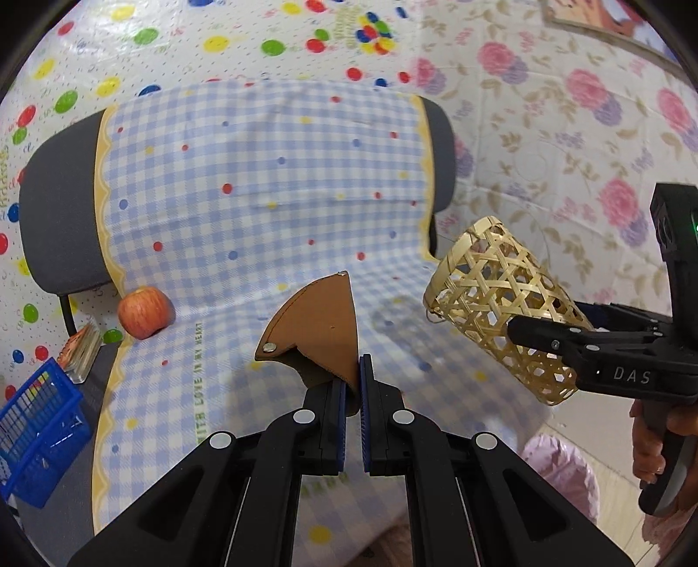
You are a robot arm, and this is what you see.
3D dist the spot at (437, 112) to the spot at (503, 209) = 306 millimeters
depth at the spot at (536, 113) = 414 millimeters
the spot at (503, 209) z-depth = 597 millimeters
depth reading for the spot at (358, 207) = 435 millimeters
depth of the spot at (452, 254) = 171 millimeters
